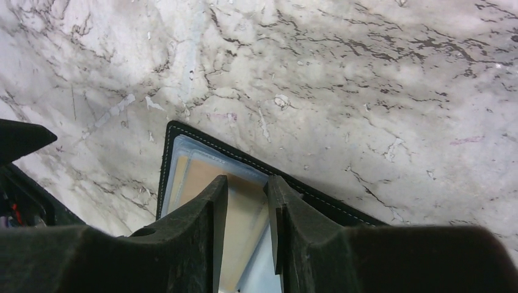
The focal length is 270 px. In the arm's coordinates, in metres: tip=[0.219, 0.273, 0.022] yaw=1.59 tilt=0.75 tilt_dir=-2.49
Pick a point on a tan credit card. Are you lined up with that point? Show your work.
Tan credit card: pixel (247, 209)
Spot straight below the gripper: (253, 177)
Offset right in the picture ≈ -0.003 m
Offset up in the picture ≈ -0.020 m
Picture right, in the arm's axes = (cos(yaw), sin(yaw)) = (cos(1.59), sin(1.59)) = (-0.019, 1.000)
Picture up, in the arm's axes = (-sin(yaw), cos(yaw)) = (-1.000, -0.019)
Move = offset right × picture right + offset up × picture up = -0.003 × (-0.019, 1.000) + (-0.020) × (-1.000, -0.019) = (0.020, -0.003) m
Target = tip + move = (0.219, 0.273) + (0.020, -0.003) = (0.239, 0.270) m
Length of the move = √(0.020² + (-0.003)²) = 0.02022 m
Lined up (within 0.02 m)? 0.02022 ≥ 0.02, so no
